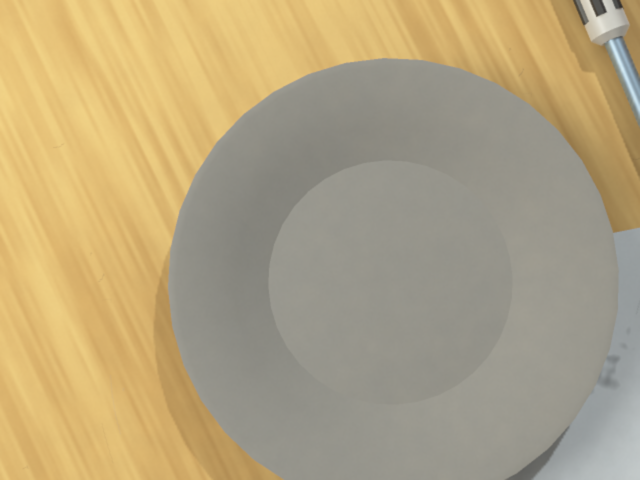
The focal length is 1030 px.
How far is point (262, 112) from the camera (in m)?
0.399
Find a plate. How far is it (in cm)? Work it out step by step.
Position in the image: (393, 277)
Endpoints: (169, 268), (617, 268)
Size in pixels = 617 - 169 = 448 px
Actual size ~ 17.1 cm
Distance from the camera = focal length * actual size / size in pixels = 1030 * 17.1 / 448 = 39.3 cm
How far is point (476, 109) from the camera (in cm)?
40.3
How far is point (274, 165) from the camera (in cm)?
40.6
